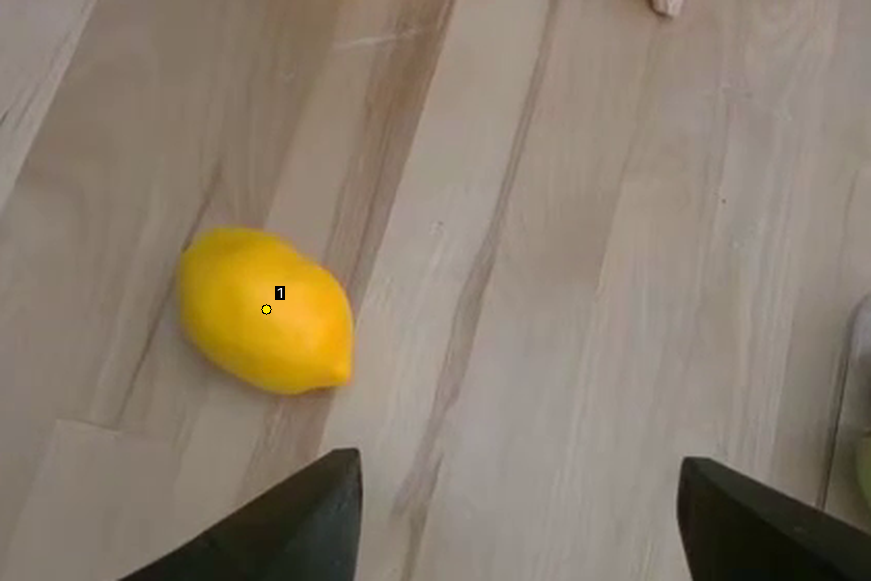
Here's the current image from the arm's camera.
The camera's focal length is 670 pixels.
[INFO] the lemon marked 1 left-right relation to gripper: Left
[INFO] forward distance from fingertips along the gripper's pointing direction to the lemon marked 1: 11.6 cm
